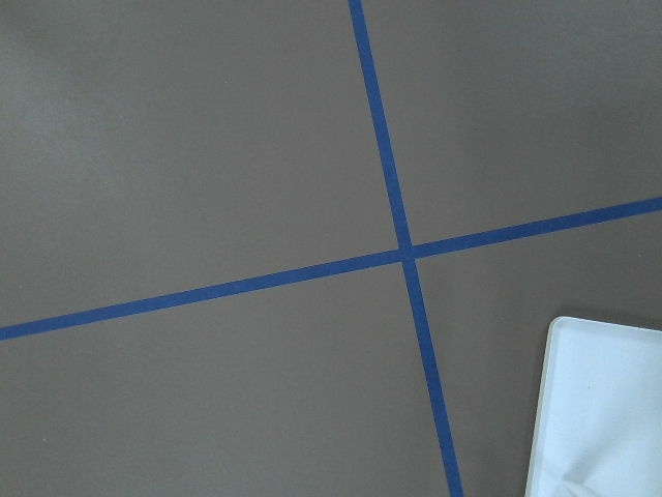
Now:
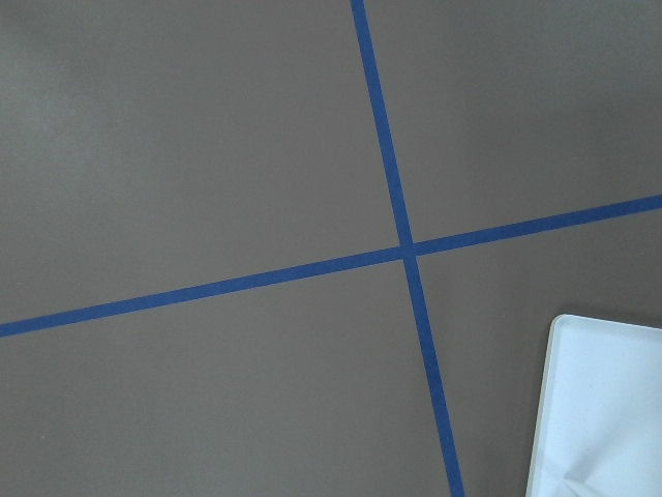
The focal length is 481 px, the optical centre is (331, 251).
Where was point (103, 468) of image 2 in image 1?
[105, 470]
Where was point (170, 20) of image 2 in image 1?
[170, 25]
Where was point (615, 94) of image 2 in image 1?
[612, 98]
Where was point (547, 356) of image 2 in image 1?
[546, 358]
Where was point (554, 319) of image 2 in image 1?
[553, 321]
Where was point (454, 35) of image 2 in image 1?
[452, 39]
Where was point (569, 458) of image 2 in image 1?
[568, 459]
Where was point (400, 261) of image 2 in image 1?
[399, 264]
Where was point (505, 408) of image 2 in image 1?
[504, 410]
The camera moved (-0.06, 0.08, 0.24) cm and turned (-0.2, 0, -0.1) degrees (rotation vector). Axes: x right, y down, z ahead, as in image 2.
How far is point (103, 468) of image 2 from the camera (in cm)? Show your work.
Match in image 1: (105, 470)
Lens distortion: small
With the camera's turn undone = (105, 470) rotated by (0.2, 0, 0.1) degrees = (105, 468)
Disparity in x = 105 - 103 = 2 px, too small to triangulate
Depth by eye ≈ 37.6 cm
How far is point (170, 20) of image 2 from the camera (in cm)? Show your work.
Match in image 1: (170, 25)
Lens distortion: small
With the camera's turn undone = (170, 25) rotated by (0.2, 0, 0.1) degrees = (170, 23)
Disparity in y = 23 - 20 = 3 px, too small to triangulate
Depth by eye ≈ 38.9 cm
